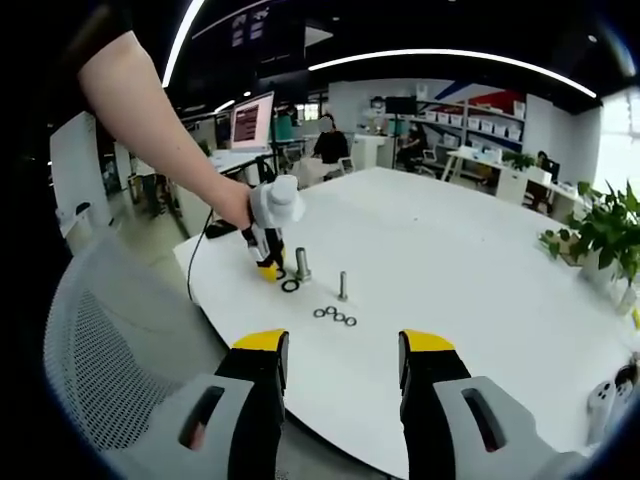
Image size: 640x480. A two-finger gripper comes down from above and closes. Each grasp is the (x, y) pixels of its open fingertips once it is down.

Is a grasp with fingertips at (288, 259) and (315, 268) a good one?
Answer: Yes

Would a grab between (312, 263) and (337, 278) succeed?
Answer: No

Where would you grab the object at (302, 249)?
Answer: [[287, 260], [317, 265]]

